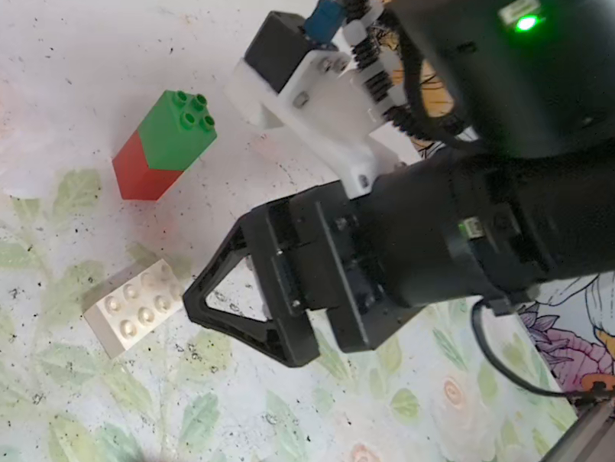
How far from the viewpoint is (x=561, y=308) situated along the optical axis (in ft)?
2.51

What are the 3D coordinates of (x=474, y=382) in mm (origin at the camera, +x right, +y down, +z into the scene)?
(143, 133, 568)

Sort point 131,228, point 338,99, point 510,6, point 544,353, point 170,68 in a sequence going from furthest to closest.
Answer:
point 544,353 > point 170,68 > point 131,228 > point 338,99 > point 510,6

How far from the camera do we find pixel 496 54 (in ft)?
0.54

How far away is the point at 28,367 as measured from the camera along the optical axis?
0.819 ft

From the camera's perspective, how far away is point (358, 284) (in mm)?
235

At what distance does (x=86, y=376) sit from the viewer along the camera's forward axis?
0.27 m

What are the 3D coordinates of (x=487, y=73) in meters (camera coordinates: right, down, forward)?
(0.046, -0.041, 0.169)

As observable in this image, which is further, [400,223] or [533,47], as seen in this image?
[400,223]

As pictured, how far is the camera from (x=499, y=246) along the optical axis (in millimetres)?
222

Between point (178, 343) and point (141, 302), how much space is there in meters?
0.04

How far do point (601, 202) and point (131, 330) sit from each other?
0.700ft

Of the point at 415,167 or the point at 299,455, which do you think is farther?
the point at 299,455

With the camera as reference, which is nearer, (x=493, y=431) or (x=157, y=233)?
(x=157, y=233)

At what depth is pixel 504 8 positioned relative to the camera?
155mm

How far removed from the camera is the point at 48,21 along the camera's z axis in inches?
14.88

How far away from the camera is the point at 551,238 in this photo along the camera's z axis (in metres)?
0.21

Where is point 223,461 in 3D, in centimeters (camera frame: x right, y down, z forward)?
(-5.2, 13.3, 31.9)

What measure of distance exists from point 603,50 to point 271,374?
278 millimetres

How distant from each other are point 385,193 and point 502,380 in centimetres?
41.9

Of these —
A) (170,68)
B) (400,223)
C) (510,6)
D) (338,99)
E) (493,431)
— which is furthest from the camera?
(493,431)

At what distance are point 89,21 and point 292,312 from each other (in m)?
0.32

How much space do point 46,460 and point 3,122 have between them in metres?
0.21
